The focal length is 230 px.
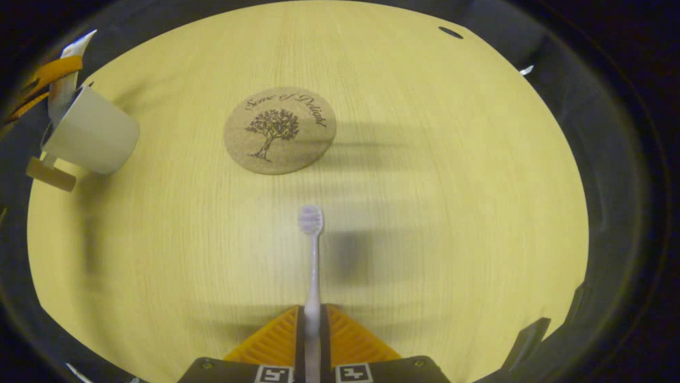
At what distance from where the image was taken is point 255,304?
13.5 centimetres

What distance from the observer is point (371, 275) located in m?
0.150

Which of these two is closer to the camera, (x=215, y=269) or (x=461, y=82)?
(x=215, y=269)

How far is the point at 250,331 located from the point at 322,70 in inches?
11.20

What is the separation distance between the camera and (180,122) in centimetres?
17.6

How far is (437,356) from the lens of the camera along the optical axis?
0.130 metres

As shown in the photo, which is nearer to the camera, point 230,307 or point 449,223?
point 230,307

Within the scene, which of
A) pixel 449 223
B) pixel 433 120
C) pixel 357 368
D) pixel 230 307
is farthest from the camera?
pixel 433 120

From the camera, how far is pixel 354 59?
0.696 ft

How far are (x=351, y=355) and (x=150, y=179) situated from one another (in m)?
0.232

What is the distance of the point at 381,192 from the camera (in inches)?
6.64

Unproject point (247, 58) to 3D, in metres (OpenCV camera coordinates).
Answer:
(-0.102, -0.190, 0.207)

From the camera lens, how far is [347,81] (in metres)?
0.200

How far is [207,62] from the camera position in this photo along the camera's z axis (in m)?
0.205

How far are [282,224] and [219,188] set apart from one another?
64 millimetres

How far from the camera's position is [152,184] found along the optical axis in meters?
0.154

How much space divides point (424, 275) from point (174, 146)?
26.1 centimetres

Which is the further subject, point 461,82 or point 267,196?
point 461,82

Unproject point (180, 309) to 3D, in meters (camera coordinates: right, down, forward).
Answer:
(-0.134, 0.111, 0.124)

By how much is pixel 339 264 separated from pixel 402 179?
8.9 centimetres

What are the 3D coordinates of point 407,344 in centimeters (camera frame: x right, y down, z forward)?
(6.2, 13.7, 13.4)

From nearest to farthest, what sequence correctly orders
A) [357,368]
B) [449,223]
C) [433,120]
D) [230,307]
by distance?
[357,368]
[230,307]
[449,223]
[433,120]

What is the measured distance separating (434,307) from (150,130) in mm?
348
